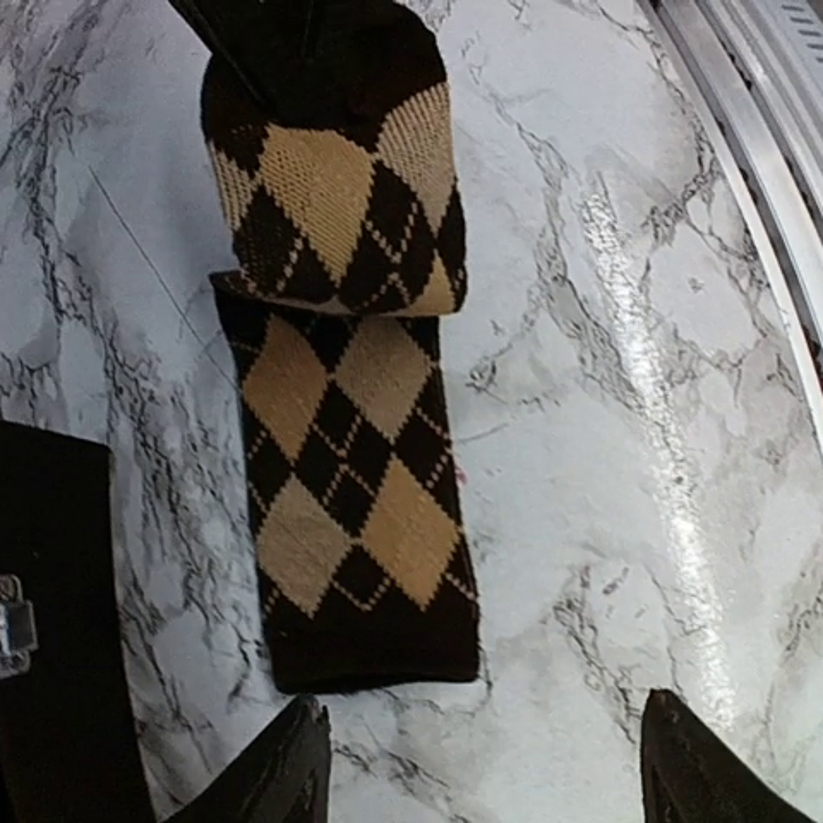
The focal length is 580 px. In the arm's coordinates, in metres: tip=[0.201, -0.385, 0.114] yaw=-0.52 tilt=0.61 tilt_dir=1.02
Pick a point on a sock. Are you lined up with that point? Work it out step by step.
Sock: at (343, 215)
Going straight down, the gripper lands at: (480, 628)
Offset right in the picture ≈ -0.032 m
Offset up in the picture ≈ 0.112 m
Picture right, in the arm's axes = (cos(yaw), sin(yaw)) = (cos(-0.52), sin(-0.52)) = (0.868, -0.497)
Picture up, in the arm's axes = (-sin(yaw), cos(yaw)) = (0.497, 0.868)
Move = offset right * picture right + offset up * picture up = -0.032 * (0.868, -0.497) + 0.112 * (0.497, 0.868) = (0.028, 0.113) m
Goal = tip + move = (0.201, -0.385) + (0.028, 0.113) = (0.229, -0.272) m
Length of the move = sqrt(0.028^2 + 0.113^2) = 0.116 m
Lined up (within 0.02 m)? 0.116 >= 0.02, so no
